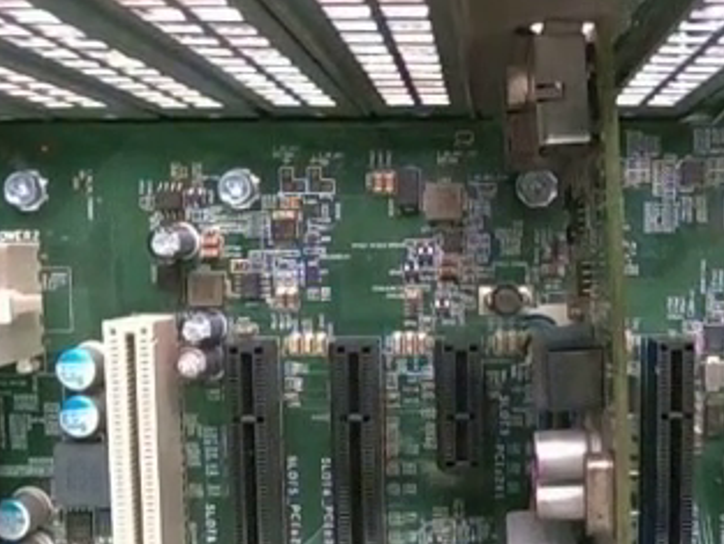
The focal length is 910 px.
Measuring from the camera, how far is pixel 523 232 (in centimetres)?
18.0

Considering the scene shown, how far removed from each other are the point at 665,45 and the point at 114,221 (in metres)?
0.12

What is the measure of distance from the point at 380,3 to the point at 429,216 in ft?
0.28

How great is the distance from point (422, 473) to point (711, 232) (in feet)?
0.25

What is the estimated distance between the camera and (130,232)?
19.0cm

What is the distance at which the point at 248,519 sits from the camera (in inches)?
7.29

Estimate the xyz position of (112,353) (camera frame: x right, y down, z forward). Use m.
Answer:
(-0.045, 0.015, 0.176)

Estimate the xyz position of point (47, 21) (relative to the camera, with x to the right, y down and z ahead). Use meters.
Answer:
(-0.034, -0.028, 0.109)

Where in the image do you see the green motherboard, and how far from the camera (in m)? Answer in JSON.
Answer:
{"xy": [394, 223], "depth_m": 0.183}

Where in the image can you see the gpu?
(614, 366)

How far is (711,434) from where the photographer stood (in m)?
0.17

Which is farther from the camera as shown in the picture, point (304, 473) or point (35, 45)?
point (304, 473)

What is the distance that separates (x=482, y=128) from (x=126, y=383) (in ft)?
0.27

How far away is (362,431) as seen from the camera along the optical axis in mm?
180

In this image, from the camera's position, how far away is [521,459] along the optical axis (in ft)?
0.59

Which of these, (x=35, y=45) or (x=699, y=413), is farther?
(x=699, y=413)

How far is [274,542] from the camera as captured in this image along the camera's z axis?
0.608 ft

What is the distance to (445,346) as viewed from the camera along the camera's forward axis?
17.1cm
